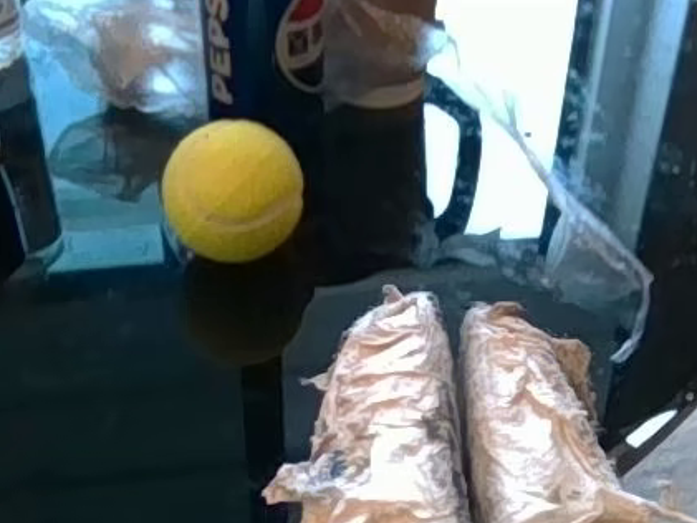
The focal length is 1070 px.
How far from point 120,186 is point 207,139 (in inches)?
4.04

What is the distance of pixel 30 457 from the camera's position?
0.413 m

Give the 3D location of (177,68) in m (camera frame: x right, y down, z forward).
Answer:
(-0.101, -0.111, 0.644)

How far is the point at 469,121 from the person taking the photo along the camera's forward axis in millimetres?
646

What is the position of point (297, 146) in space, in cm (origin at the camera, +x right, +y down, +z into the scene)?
(-2.9, -6.3, 61.2)

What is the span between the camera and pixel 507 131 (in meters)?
0.639

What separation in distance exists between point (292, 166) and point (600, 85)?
27.1 centimetres

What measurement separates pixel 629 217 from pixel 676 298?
0.071 metres

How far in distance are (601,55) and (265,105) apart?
258 millimetres

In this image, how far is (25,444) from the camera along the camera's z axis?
41.8 cm

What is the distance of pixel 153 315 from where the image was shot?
490 millimetres

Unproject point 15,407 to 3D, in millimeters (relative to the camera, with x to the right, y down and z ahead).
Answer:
(-138, 61, 437)

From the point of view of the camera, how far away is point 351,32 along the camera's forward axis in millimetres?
603

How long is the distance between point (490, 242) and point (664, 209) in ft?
0.330

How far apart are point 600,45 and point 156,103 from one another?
0.998 ft

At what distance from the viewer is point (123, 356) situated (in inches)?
18.31

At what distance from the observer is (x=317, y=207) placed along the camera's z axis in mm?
568

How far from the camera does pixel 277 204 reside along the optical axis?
49.4 centimetres
